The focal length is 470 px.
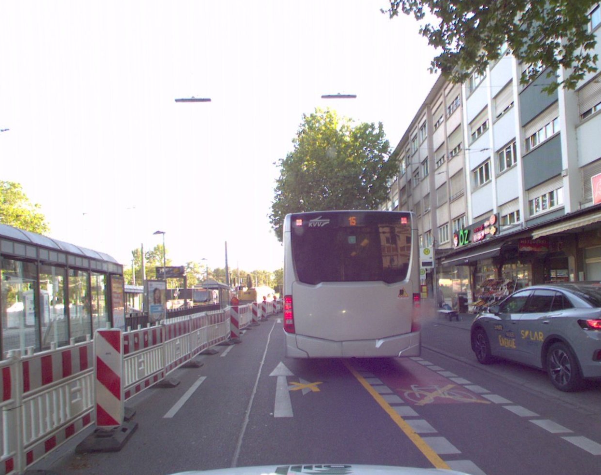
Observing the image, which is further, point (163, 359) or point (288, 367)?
point (288, 367)

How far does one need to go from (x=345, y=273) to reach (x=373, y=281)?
517mm

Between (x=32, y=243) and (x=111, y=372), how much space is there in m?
5.59

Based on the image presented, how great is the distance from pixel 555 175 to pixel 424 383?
46.6 feet

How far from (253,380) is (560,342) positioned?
500 centimetres

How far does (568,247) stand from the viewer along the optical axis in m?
17.6

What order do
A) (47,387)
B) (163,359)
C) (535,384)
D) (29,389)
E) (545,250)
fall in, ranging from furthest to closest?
(545,250)
(163,359)
(535,384)
(47,387)
(29,389)

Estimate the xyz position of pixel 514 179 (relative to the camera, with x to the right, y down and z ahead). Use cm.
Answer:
(1022, -265, 2254)

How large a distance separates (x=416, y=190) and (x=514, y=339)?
33322mm

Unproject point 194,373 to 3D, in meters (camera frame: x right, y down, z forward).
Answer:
(-2.08, 2.66, 9.05)

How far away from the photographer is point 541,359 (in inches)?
286

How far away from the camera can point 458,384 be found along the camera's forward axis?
7.35 metres

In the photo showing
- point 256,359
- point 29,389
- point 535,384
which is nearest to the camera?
point 29,389

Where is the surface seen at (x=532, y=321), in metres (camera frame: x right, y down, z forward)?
(3.81, 1.37, 7.54)

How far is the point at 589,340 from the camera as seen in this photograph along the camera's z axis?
6.19 meters

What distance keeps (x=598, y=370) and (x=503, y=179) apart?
19258 millimetres

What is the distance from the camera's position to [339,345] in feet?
26.7

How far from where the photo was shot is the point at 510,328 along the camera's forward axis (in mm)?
8213

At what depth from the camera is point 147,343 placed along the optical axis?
23.5 feet

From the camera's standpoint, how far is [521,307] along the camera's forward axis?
8123mm

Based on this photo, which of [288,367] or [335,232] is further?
[288,367]

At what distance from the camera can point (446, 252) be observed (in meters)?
28.4

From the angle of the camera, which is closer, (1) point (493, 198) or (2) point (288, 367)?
(2) point (288, 367)
